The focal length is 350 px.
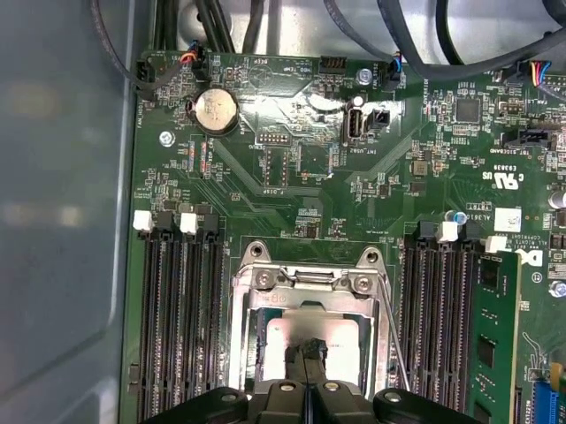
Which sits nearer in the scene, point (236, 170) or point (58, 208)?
point (58, 208)

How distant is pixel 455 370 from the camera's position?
6.60 inches

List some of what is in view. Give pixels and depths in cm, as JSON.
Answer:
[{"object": "green motherboard", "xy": [292, 177], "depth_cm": 17.2}, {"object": "cpu", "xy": [335, 329], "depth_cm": 16.2}, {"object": "green memory stick", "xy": [491, 345], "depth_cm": 15.1}]

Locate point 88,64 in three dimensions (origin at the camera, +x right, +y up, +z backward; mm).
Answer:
(-75, 60, -135)

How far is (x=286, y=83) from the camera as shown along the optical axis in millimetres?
172

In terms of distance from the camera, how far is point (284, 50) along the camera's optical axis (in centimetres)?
18.7

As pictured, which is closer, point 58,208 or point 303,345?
point 58,208

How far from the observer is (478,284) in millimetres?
164

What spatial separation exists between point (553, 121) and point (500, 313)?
0.101 meters

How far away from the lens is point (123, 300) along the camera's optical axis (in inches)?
6.66

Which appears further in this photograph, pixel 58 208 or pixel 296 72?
pixel 296 72

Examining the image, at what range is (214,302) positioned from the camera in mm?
169

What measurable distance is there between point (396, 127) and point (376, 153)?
1.6cm

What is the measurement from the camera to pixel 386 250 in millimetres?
172

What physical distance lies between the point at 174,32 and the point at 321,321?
169mm

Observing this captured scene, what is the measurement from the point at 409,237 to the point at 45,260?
0.494ft

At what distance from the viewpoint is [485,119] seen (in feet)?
0.566

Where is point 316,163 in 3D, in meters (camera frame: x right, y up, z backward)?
(0.017, 0.026, -0.172)
